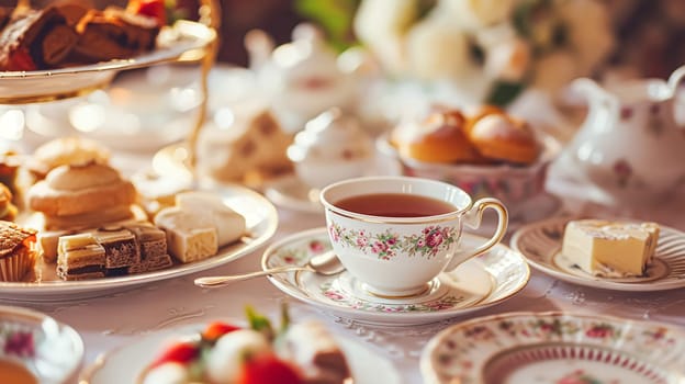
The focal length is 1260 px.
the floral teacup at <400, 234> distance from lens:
72.8 centimetres
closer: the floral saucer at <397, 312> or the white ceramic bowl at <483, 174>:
the floral saucer
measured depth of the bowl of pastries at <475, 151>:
90.0 centimetres
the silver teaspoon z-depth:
78.3 centimetres
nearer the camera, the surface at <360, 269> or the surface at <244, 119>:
the surface at <360, 269>
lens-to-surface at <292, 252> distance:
80.9 centimetres
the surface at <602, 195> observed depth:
95.0 centimetres
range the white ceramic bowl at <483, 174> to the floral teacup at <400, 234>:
17.4 centimetres
